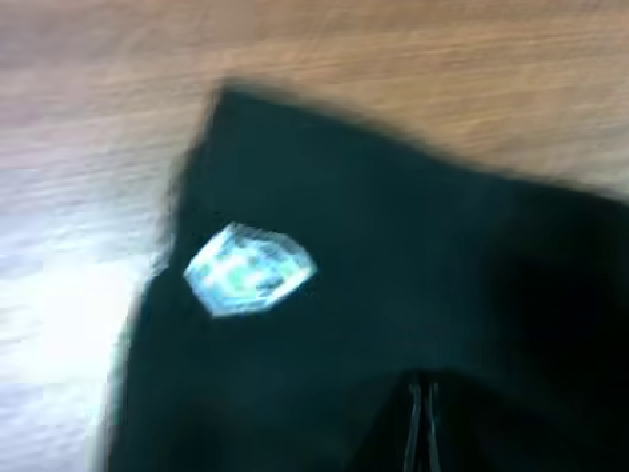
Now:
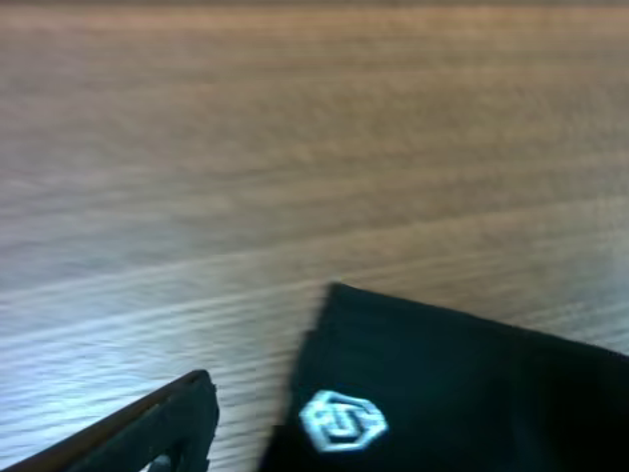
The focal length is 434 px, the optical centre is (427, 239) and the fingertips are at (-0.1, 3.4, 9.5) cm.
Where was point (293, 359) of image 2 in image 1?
[182, 190]
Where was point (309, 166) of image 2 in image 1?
out of view
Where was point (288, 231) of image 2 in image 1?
[183, 29]
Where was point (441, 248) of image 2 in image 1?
[392, 65]
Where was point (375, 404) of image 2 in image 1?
[295, 241]
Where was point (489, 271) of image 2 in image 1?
[456, 98]
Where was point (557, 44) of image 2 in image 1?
out of view
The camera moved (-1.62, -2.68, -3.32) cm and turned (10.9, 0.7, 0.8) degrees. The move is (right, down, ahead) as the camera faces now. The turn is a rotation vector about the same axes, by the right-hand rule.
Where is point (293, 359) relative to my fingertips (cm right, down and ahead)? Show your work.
In image 1: (182, 190)
Lens distortion: small
With the camera's turn undone = (182, 190) rotated by (-10.9, -0.7, -0.8) degrees = (176, 276)
Shift in x = 176 − 293 = -117 px
Pixels from centre = 176 − 427 = -251 px
Depth = (focal length × move right − pixels from centre × move ahead) ÷ shift = (434 × (-1.62) − (-251) × (-3.32)) ÷ (-117) = (-703.08 − 833.32) ÷ (-117) = -1536.4 ÷ (-117) = 13.1 cm
Right of the camera = (x − centre x) × depth ÷ focal length = (293 − 427) × 13.1 ÷ 434 = -4.0 cm
Down from the camera = (y − centre y) × depth ÷ focal length = (359 − 239) × 13.1 ÷ 434 = 3.6 cm
Offset = (right, down, depth) − fingertips = (-4.0, 3.6, 13.1) − (-0.1, 3.4, 9.5) = (-3.9, 0.2, 3.6) cm
Between the fingers? no
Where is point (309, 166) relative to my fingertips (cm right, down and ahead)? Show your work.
In image 1: out of view, so can't triangulate
Estimated depth ≈ 15.7 cm
Right of the camera = (x − centre x) × depth ÷ focal length = (309 − 427) × 15.7 ÷ 434 = -4.3 cm
Down from the camera = (y − centre y) × depth ÷ focal length = (166 − 239) × 15.7 ÷ 434 = -2.6 cm
Offset = (right, down, depth) − fingertips = (-4.3, -2.6, 15.7) − (-0.1, 3.4, 9.5) = (-4.2, -6.0, 6.2) cm
Between the fingers? no
